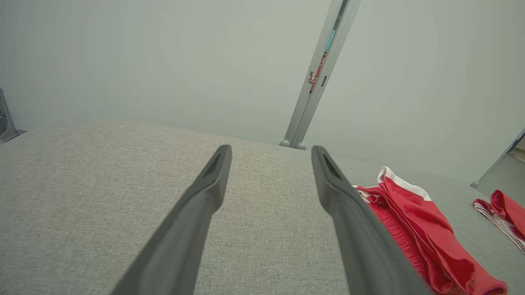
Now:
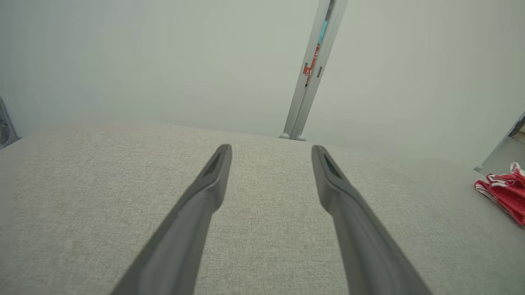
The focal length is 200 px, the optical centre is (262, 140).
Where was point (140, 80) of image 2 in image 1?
[144, 79]
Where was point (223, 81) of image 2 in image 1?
[227, 85]
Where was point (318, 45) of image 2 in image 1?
[325, 53]
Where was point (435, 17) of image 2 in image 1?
[441, 34]
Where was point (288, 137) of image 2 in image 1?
[289, 144]
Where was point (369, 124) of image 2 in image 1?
[370, 135]
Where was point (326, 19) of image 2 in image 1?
[334, 29]
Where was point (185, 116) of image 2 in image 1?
[187, 117]
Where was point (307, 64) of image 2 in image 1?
[312, 73]
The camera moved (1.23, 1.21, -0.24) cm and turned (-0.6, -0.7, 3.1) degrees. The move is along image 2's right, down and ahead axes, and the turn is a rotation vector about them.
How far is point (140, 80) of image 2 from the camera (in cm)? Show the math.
Match in image 1: (144, 79)
Lens distortion: small
Without the rotation = (144, 79) rotated by (0.6, 0.7, -3.1) degrees = (144, 84)
Parallax in x = 144 − 140 = 4 px, too small to triangulate
Depth by eye ≈ 62.5 cm
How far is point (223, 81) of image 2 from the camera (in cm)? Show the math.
Match in image 1: (227, 85)
Lens distortion: small
Without the rotation = (227, 85) rotated by (0.6, 0.7, -3.1) degrees = (226, 85)
Parallax in y = 85 − 81 = 4 px, too small to triangulate
Depth by eye ≈ 64.9 cm
